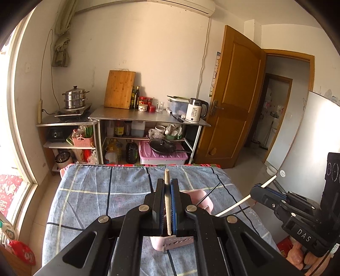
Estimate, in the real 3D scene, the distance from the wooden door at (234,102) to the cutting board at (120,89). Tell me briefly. roughly 1.337 meters
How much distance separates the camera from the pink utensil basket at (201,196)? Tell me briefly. Around 0.330 meters.
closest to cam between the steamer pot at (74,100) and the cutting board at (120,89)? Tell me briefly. The nearer one is the steamer pot.
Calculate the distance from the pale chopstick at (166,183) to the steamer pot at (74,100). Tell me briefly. 1.334 meters
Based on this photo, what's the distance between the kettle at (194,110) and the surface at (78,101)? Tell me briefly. I'd say 1.164 meters.
